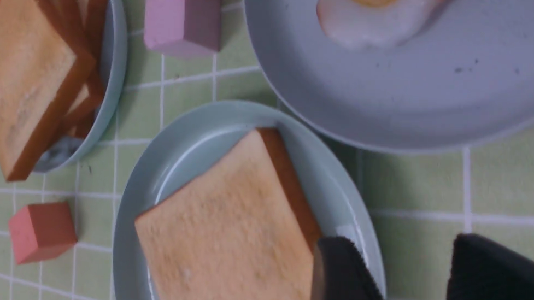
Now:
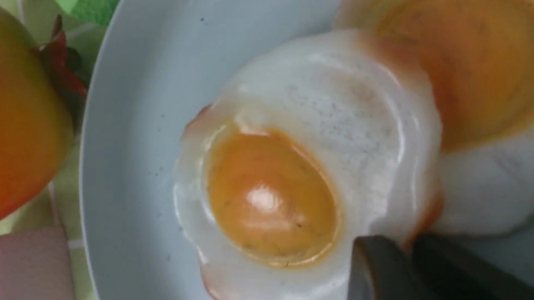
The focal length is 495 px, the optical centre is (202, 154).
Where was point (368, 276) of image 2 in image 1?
on the gripper
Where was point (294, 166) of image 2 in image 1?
out of view
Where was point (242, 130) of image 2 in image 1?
out of view
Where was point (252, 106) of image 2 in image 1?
out of view
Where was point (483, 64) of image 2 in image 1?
out of view
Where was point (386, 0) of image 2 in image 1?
out of view
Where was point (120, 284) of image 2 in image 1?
[256, 18]
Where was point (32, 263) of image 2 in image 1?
[204, 6]
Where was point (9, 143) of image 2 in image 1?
out of view
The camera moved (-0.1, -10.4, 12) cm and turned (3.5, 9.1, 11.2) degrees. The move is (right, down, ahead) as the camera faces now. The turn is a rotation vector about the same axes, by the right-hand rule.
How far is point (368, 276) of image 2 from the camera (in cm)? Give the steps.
In image 1: it moves with the camera, so can't triangulate
Depth: about 9.1 cm
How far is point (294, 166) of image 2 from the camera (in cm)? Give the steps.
In image 1: out of view, so can't triangulate
Depth: about 10.4 cm
